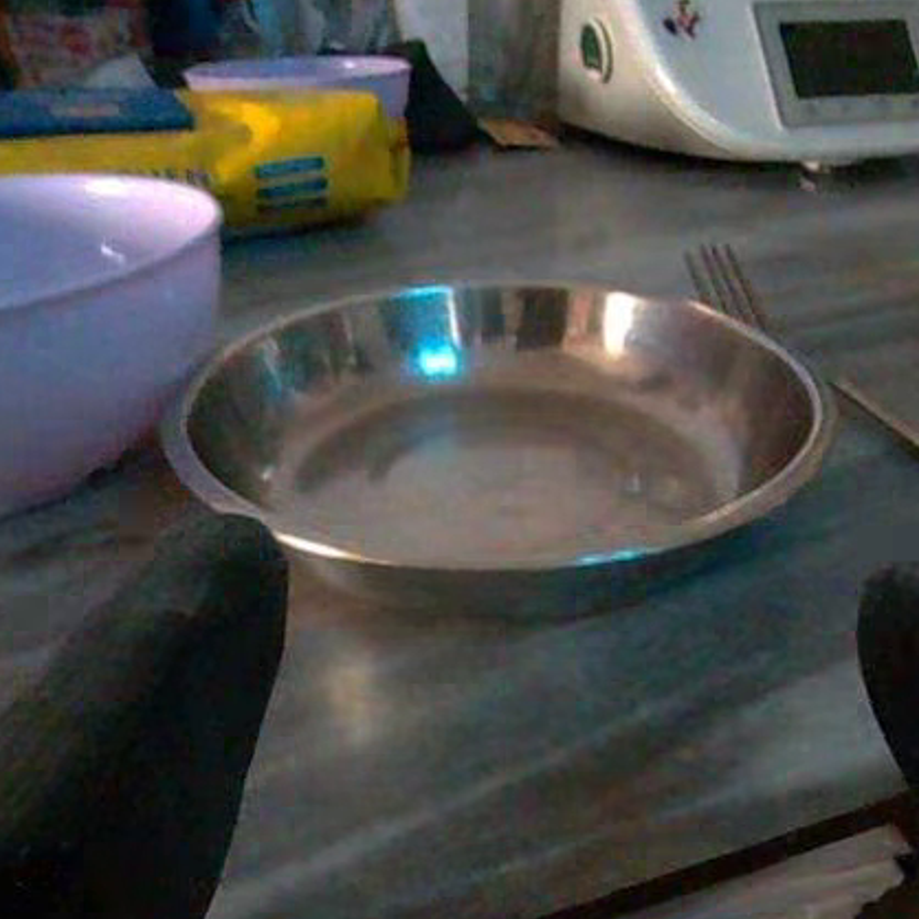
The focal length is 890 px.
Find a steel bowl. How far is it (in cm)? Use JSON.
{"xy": [508, 449], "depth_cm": 24.5}
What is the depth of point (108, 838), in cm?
6.1
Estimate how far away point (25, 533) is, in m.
0.215
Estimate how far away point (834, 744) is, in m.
0.161
